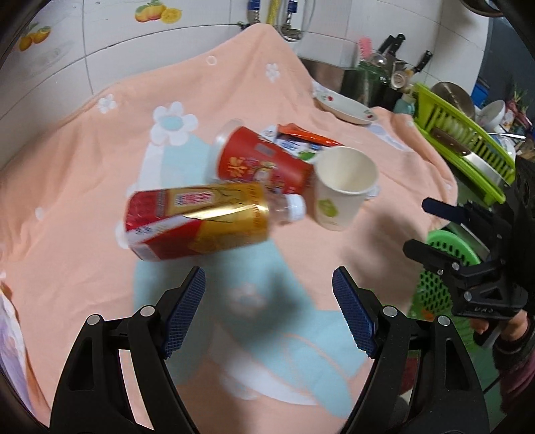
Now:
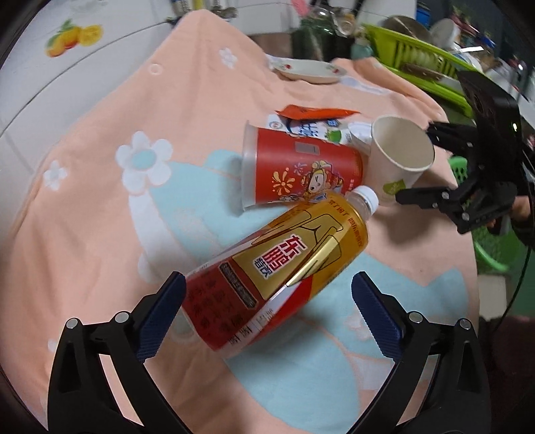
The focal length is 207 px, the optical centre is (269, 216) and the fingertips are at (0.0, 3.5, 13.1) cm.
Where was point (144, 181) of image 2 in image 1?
[165, 138]
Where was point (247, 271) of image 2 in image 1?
[169, 198]
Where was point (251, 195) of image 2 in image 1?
[215, 170]
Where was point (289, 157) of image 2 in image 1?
[247, 151]
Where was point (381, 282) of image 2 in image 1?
[277, 279]
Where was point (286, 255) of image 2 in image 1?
[195, 200]
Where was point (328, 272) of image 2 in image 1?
[220, 228]
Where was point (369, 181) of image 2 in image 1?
[310, 195]
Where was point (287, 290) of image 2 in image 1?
[180, 218]
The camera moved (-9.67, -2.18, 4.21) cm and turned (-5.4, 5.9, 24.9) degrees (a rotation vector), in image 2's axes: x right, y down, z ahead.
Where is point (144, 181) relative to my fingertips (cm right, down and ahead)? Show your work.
Match in image 1: (165, 138)
Lens distortion: too large to triangulate
Estimated depth ~ 25.7 cm
Right of the camera ~ -17.9 cm
Down from the camera ~ -5.0 cm
Offset = (right, down, depth) - fingertips = (-17.9, -5.0, 25.7) - (0.0, 3.5, 13.1) = (-17.9, -8.5, 12.6) cm
Is that point where the fingertips would close? no
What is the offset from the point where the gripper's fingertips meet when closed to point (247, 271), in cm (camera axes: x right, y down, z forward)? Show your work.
Match in image 1: (169, 198)
Lens distortion: too large to triangulate
Estimated depth ~ 12.3 cm
Right of the camera = (x - centre x) * depth / focal length = (247 - 269) * 12.3 / 207 = -1.3 cm
Down from the camera = (y - centre y) * depth / focal length = (271 - 216) * 12.3 / 207 = 3.3 cm
Offset = (right, down, depth) - fingertips = (-1.3, 3.3, 12.3) - (0.0, 3.5, 13.1) = (-1.3, -0.2, -0.8) cm
Is that point where the fingertips would close? yes
